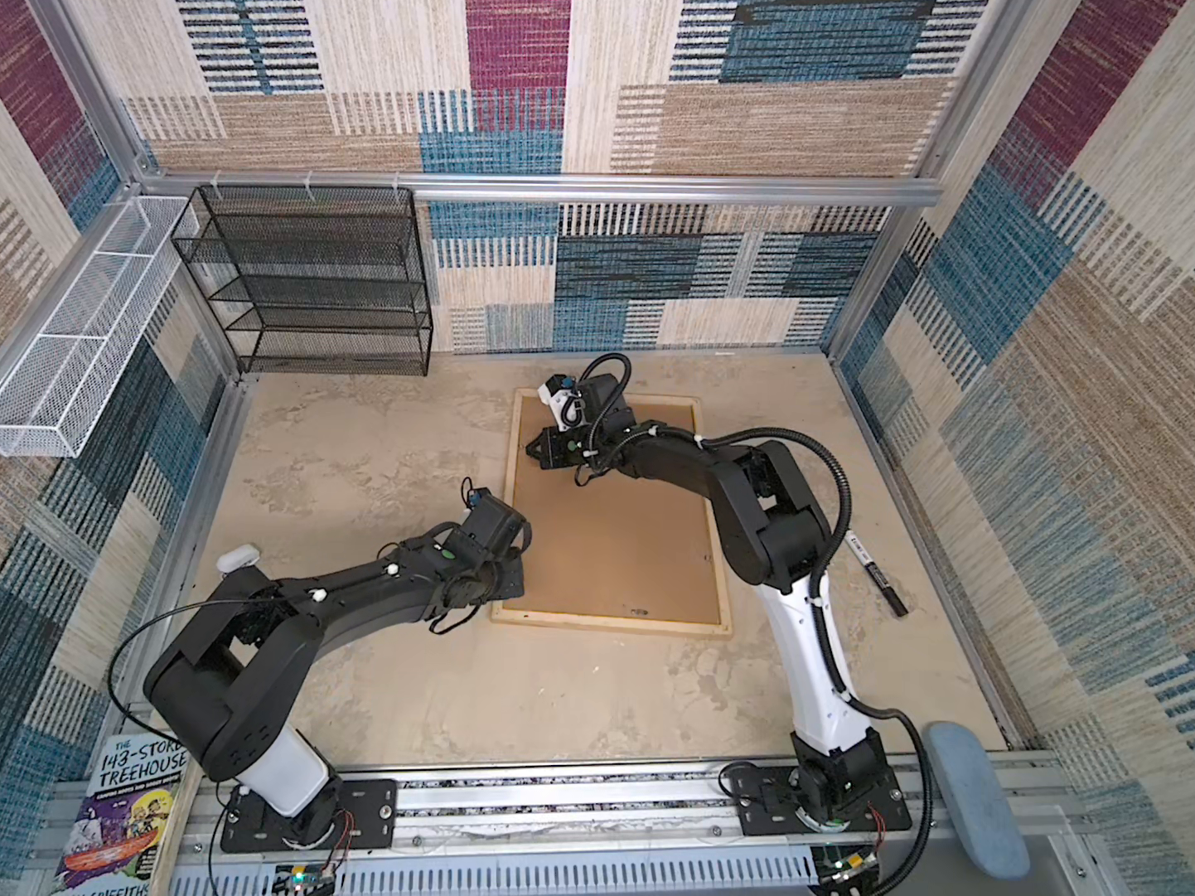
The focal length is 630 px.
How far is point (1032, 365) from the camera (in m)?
0.80
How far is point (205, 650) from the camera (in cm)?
46.6
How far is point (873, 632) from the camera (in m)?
0.89
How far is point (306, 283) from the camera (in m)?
1.13
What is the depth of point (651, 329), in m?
1.24
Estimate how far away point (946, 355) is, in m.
0.96
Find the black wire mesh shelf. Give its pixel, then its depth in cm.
(297, 279), 112.4 cm
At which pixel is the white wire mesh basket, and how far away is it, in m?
(128, 276), 0.873 m
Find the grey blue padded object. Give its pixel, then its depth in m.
(960, 766), 0.756 m
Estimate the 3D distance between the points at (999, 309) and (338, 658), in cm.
102.1
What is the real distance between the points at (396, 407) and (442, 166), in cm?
42.9
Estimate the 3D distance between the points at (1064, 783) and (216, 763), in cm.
97.0
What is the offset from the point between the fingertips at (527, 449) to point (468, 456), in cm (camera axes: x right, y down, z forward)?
-10.2, 1.3, 2.4
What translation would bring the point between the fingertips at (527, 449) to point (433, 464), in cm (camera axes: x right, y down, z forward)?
-16.2, 2.6, 0.9
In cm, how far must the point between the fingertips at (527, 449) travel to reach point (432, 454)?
16.7
